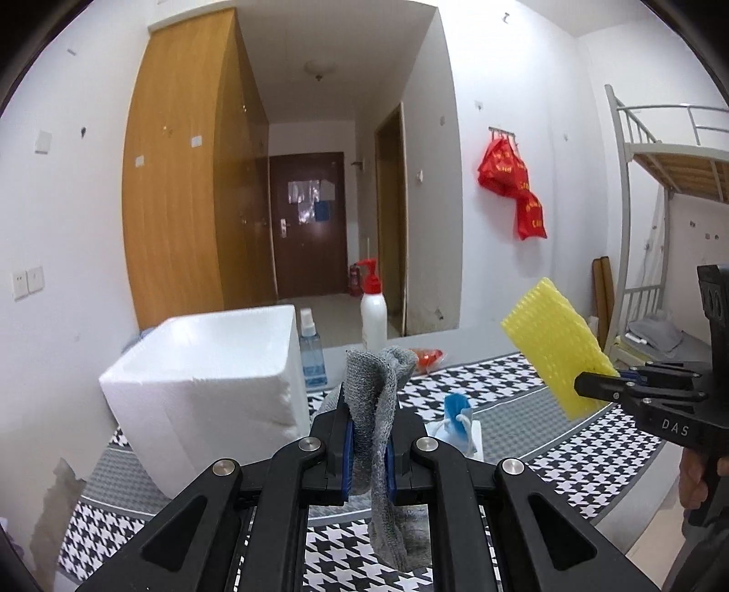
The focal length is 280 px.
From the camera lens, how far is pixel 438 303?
1.786m

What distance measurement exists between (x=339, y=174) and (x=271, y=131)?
1.198 metres

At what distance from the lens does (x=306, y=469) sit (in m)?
0.073

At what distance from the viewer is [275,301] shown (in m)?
3.537

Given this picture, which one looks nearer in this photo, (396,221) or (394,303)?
(396,221)

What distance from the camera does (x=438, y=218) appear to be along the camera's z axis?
1.627 metres

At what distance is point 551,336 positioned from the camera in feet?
0.581

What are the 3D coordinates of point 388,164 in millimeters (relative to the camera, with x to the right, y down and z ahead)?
(224, -1562, 2577)

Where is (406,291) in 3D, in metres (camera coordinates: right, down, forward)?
(0.330, -0.212, 2.320)

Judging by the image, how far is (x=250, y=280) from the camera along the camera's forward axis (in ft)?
6.840

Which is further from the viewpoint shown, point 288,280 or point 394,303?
point 288,280

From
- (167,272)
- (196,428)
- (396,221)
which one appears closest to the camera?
(196,428)

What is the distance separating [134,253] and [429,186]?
6.026ft

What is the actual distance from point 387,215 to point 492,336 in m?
2.419

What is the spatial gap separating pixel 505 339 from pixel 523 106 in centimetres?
168.5

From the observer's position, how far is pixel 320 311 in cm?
332.4

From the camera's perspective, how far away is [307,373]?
45.1 cm

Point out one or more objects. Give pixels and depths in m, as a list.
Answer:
- blue spray bottle (312, 360): 0.448 m
- white foam box (205, 378): 0.171 m
- grey sock (377, 410): 0.094 m
- sleeve (555, 346): 0.176 m
